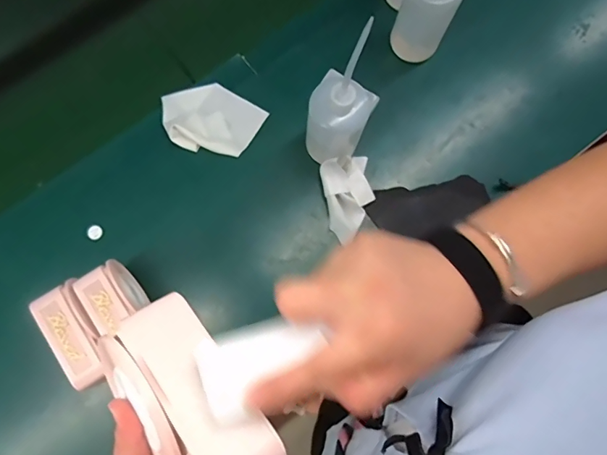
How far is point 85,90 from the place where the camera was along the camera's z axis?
709 mm

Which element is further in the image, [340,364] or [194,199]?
[194,199]

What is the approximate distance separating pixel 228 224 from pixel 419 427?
1.631 feet

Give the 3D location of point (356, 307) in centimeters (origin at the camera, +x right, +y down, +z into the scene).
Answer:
(2.9, 4.3, 24.7)

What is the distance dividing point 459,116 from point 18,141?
0.684 meters

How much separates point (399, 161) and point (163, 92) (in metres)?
0.380

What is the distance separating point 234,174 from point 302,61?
201 millimetres

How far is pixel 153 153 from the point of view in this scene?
710mm

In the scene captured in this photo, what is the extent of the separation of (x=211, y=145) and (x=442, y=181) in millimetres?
347

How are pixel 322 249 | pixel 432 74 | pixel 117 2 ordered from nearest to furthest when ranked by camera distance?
pixel 322 249 → pixel 432 74 → pixel 117 2

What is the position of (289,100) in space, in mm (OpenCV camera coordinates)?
(-21, -192, 682)

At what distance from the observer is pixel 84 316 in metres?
0.545

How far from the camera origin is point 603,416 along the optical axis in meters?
0.221

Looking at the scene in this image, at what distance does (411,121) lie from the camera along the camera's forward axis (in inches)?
28.83

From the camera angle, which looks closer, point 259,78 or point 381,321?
point 381,321

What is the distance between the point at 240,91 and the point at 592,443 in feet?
2.024

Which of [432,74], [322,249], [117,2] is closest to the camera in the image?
[322,249]

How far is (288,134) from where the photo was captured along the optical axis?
69.7 centimetres

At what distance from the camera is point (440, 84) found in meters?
0.755

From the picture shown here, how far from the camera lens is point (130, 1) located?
0.957 meters

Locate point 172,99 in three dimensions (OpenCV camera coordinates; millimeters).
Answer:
(-201, -196, 690)

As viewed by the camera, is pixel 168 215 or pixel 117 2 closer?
pixel 168 215

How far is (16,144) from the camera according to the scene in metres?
0.689
